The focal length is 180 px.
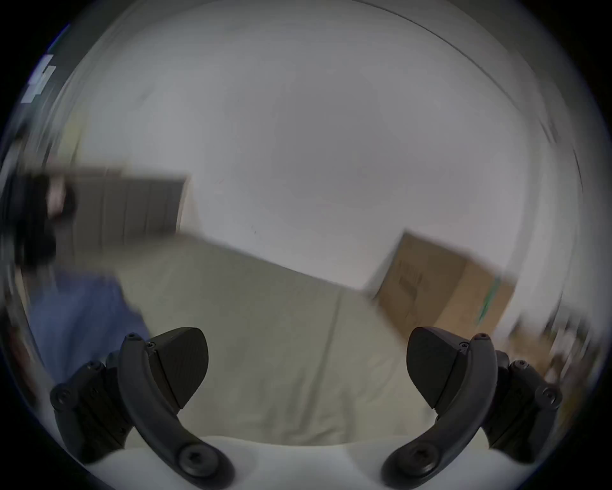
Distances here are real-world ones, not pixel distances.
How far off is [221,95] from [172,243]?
3.542ft

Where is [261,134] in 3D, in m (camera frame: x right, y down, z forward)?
(-0.274, -0.686, 0.963)

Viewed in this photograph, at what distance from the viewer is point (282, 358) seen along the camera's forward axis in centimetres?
45.9

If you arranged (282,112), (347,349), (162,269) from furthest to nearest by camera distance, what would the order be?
(282,112) → (162,269) → (347,349)

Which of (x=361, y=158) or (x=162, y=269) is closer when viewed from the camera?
(x=162, y=269)

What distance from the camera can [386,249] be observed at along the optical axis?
3.661ft

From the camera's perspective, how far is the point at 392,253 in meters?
1.120

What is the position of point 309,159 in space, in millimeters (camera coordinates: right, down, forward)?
(22, -510, 999)

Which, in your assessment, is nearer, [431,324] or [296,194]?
[431,324]

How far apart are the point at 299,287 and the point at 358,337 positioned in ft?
1.372

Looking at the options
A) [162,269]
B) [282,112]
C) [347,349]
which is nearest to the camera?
[347,349]

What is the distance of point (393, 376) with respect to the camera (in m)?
0.425

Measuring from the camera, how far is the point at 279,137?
0.968 meters

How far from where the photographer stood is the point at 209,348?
417 mm

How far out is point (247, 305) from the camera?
0.670m

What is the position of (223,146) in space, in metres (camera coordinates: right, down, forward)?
(-0.532, -0.633, 0.979)

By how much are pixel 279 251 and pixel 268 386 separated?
840mm

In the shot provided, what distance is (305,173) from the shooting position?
1020 mm

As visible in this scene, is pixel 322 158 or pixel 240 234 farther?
pixel 240 234

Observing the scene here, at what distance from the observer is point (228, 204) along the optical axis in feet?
3.505

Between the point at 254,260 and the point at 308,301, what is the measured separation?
0.496 metres

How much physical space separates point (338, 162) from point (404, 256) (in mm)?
678

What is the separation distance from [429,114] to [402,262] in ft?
3.540
